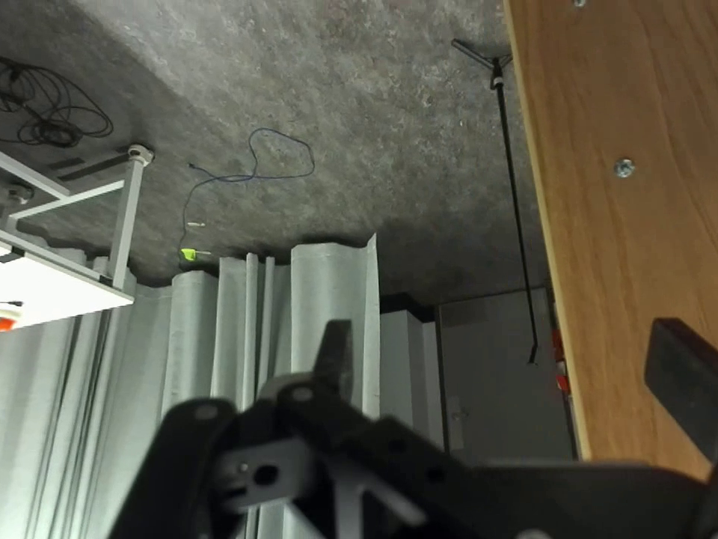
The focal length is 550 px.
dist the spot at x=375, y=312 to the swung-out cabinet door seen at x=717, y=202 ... 2.75m.
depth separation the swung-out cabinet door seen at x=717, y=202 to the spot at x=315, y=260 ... 2.87m.
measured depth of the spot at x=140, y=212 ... 2.95m.
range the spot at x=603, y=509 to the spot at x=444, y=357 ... 3.76m.
